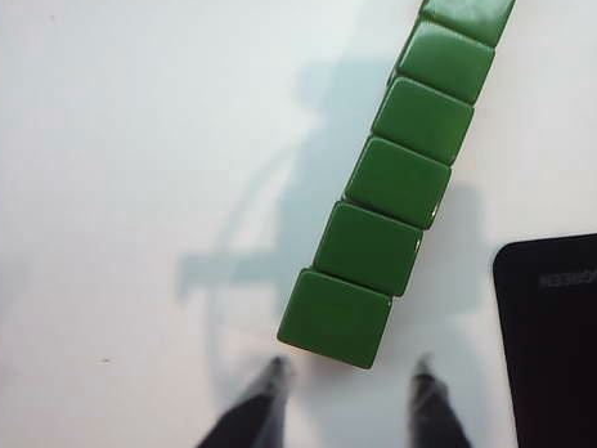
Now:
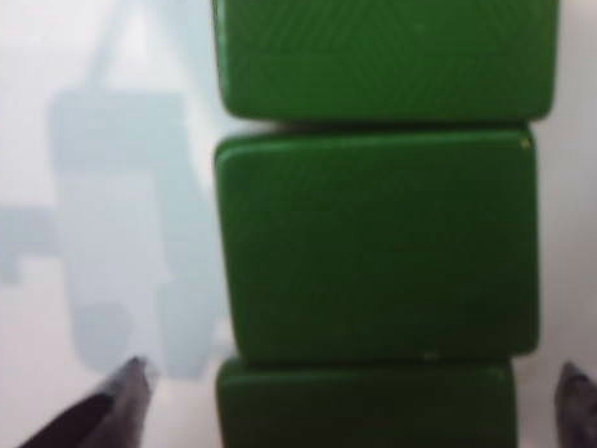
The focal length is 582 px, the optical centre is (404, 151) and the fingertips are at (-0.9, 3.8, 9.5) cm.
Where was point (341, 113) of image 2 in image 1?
[376, 204]
